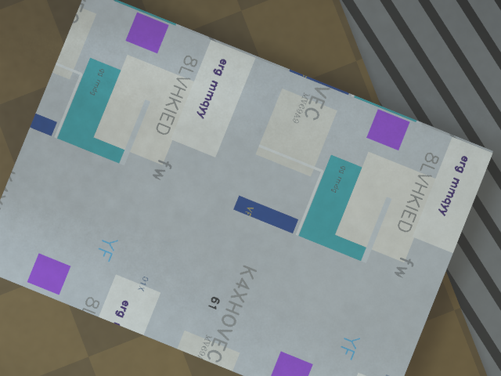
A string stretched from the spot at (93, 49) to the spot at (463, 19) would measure 165 mm.
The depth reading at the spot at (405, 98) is 474 mm.
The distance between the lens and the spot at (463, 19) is 475 mm.
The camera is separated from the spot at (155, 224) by 445 mm.
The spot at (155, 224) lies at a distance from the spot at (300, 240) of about 61 mm.
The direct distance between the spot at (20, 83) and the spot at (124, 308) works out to 113 mm.
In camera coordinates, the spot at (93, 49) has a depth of 447 mm.
